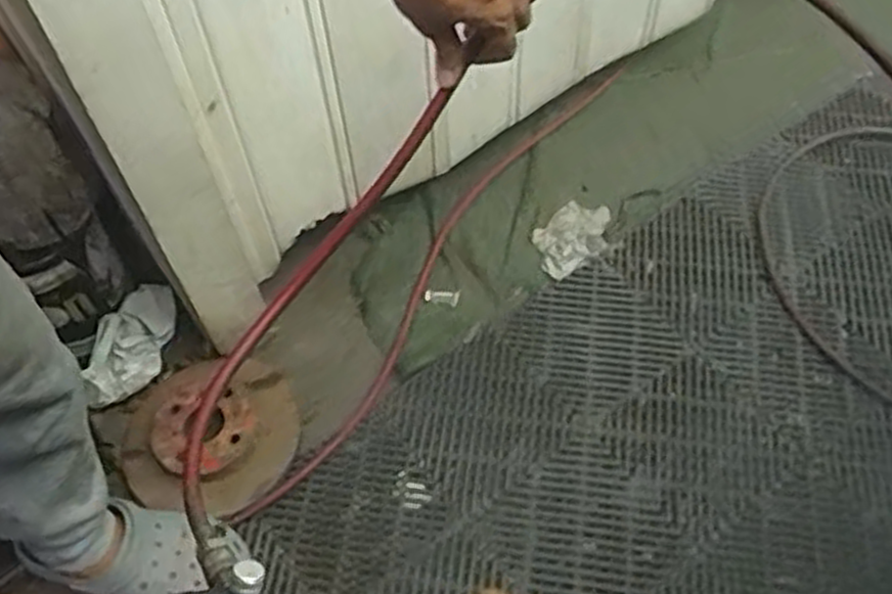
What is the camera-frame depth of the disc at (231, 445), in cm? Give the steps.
Edge pixels: (120, 439), (300, 439)
Physical size parallel to the image plane: about 23.3 cm
Size in the image = 300 - 120 = 180 px
Focal length: about 820 px
Distance = focal length * physical size / size in the image = 820 * 23.3 / 180 = 106.1 cm
